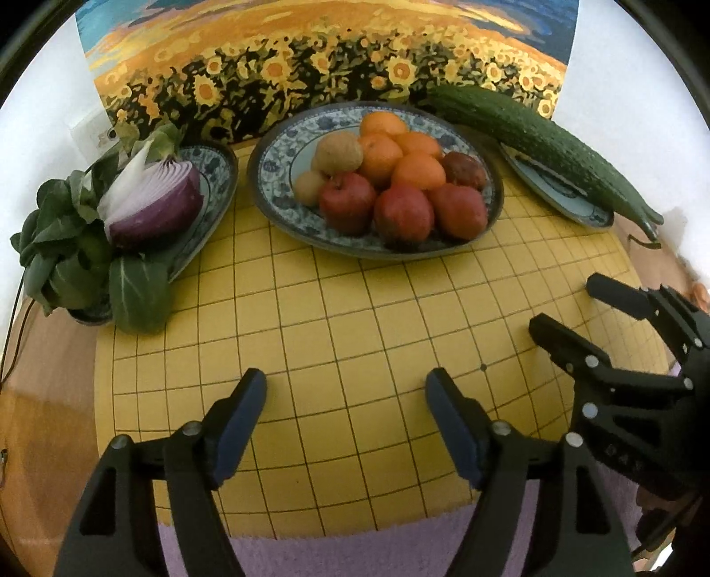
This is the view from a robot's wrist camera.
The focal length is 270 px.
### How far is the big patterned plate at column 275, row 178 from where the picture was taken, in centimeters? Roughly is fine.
Somewhere near 17 centimeters.

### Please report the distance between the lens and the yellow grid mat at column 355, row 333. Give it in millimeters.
132 millimeters, roughly.

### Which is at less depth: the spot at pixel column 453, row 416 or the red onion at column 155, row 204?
Closer: the spot at pixel column 453, row 416

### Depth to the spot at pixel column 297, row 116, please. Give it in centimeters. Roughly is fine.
Somewhere near 19 centimeters.

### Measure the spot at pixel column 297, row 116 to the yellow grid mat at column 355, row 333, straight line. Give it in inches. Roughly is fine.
Looks like 7 inches.

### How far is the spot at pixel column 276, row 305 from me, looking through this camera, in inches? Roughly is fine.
Somewhere near 5 inches.

